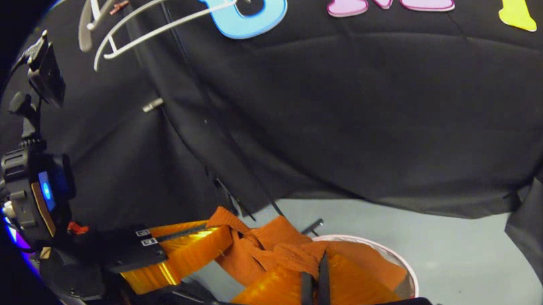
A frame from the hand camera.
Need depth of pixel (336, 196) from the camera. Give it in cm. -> 110.9 centimetres, roughly.
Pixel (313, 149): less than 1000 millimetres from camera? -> yep
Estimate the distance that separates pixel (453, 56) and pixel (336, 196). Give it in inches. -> Around 37.6 inches.
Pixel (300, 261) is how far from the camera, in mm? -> Maybe 114 millimetres.
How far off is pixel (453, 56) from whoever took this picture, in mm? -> Depth: 367 millimetres.
